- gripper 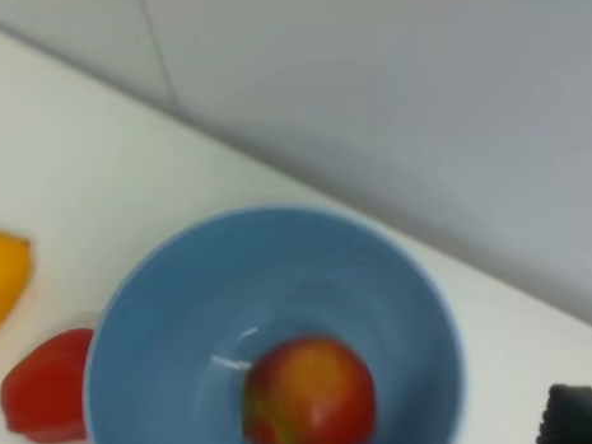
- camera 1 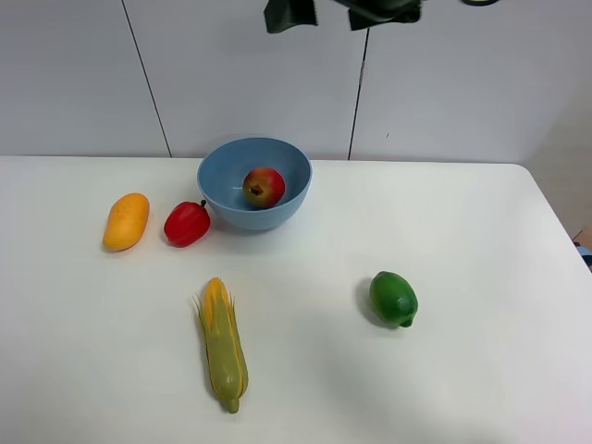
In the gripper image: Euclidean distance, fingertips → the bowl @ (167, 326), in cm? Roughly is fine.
35 cm
